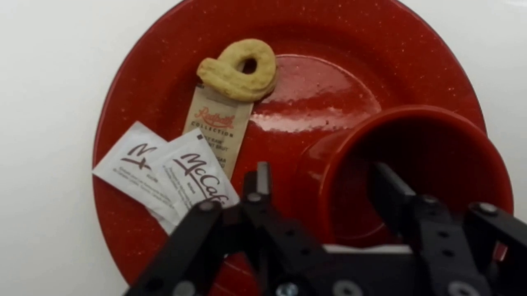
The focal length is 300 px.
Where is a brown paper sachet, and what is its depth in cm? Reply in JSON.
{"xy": [218, 114], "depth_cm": 20.7}
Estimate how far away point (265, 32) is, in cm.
20.8
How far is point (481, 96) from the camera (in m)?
0.228
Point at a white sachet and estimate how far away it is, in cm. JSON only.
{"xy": [194, 182], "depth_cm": 19.5}
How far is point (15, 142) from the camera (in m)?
0.209
